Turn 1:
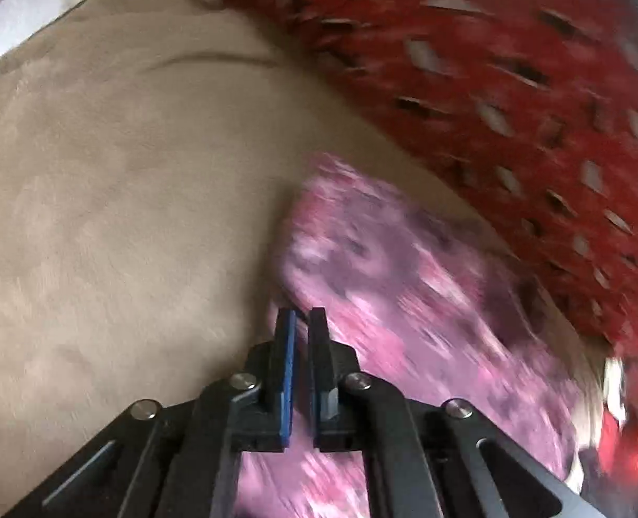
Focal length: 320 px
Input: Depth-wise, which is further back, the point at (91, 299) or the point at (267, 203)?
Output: The point at (267, 203).
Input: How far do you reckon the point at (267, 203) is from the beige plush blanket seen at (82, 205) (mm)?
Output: 106 millimeters.
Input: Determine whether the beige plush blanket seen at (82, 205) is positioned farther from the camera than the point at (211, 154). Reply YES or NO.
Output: NO.
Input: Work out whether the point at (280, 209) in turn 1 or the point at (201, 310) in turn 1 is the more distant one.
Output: The point at (280, 209) in turn 1.
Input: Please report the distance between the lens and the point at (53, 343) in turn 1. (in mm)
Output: 102 millimeters.
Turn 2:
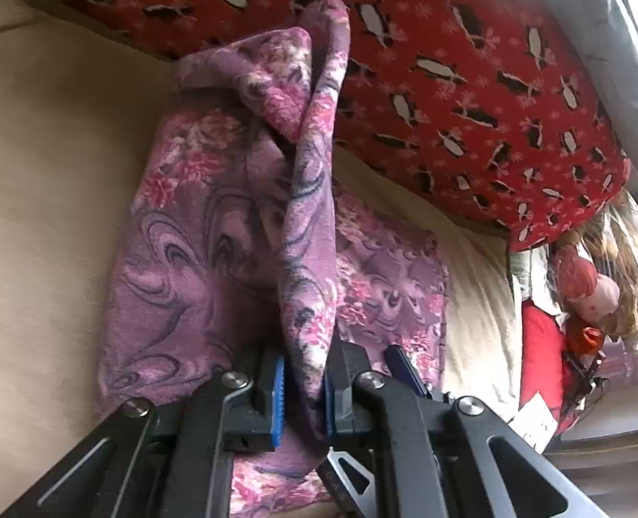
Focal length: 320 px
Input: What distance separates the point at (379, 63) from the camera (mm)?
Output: 267 millimeters.
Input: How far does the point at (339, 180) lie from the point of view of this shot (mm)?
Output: 333 millimeters.
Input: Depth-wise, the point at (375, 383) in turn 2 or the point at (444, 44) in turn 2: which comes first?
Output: The point at (375, 383) in turn 2.
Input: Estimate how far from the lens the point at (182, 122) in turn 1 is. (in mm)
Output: 174 millimeters.
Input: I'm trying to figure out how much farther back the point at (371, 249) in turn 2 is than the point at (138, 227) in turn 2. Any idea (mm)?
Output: 184 millimeters.
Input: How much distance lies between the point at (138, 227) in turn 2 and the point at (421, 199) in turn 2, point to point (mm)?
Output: 362 millimeters.
